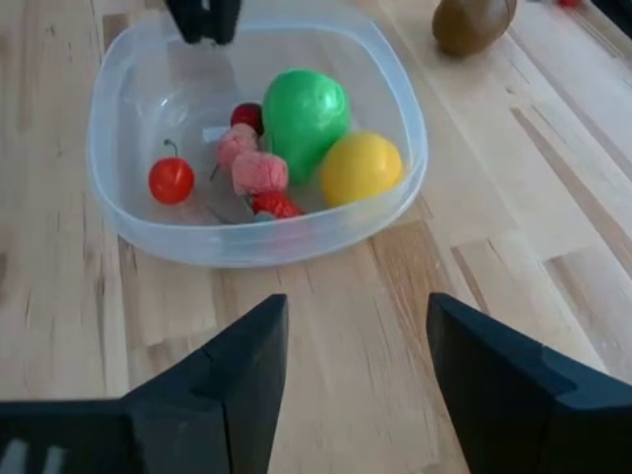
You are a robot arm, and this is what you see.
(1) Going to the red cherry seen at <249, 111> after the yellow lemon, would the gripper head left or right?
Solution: left
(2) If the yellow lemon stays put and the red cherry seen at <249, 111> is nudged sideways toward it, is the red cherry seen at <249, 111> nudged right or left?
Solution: right
